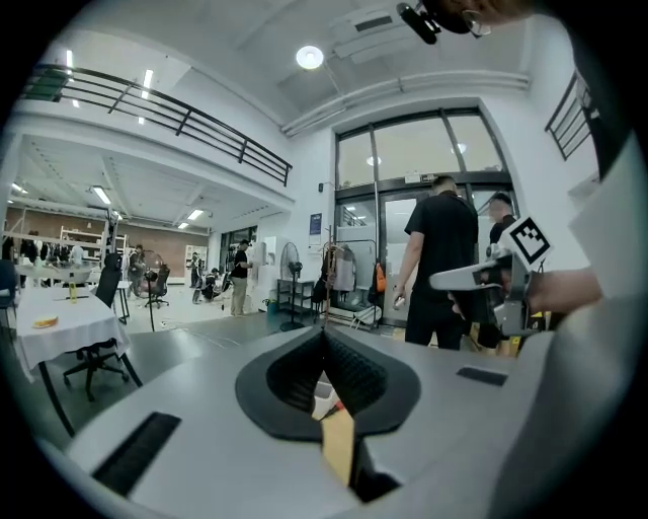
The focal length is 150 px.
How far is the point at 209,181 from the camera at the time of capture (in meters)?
2.07

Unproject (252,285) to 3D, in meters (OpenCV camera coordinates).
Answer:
(-1.706, 0.784, 3.518)

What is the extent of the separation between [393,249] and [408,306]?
3.527ft

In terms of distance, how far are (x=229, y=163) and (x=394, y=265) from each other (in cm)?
348.8

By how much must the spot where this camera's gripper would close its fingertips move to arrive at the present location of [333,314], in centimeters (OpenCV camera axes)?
(21.9, 114.0, 272.7)

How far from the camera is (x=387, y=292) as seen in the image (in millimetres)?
2666

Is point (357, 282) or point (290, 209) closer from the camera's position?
point (357, 282)

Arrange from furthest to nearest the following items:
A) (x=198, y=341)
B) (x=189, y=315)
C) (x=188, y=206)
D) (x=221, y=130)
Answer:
(x=188, y=206)
(x=189, y=315)
(x=221, y=130)
(x=198, y=341)

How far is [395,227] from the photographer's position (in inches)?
105.38

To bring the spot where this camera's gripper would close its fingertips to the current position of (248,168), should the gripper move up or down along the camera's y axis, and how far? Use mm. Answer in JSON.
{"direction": "up", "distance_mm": 1695}

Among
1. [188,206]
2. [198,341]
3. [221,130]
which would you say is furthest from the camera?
[188,206]

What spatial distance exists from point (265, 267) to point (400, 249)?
9.205 feet

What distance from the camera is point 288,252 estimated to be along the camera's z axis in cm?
250.5

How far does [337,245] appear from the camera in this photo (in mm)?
2754

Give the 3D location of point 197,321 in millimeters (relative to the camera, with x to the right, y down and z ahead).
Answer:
(-2317, 1279, 2240)

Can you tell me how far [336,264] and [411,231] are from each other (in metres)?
1.74

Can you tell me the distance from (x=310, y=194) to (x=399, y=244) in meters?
2.23

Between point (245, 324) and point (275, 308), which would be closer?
point (245, 324)

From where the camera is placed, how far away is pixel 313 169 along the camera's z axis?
3436 mm

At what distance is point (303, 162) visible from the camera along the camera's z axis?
3651 mm

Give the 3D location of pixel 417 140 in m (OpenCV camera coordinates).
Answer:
(2.057, -2.436, 2.500)

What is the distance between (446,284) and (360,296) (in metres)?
3.12

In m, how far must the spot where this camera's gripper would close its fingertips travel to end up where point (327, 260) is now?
2.51

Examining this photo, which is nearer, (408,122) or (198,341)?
(198,341)

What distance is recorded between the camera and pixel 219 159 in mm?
2035

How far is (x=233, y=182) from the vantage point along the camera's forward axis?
2.38 meters

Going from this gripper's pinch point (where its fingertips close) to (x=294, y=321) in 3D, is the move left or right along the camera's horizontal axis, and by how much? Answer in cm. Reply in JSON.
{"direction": "left", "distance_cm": 49.7}
